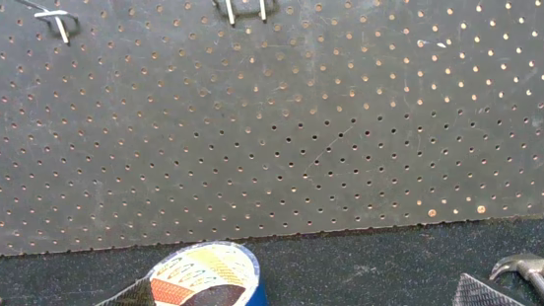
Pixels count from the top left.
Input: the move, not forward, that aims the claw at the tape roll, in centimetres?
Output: left by 9.2, down by 14.7
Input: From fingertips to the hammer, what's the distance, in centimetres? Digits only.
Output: 25.8
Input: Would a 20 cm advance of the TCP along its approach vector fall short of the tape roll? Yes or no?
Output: No.
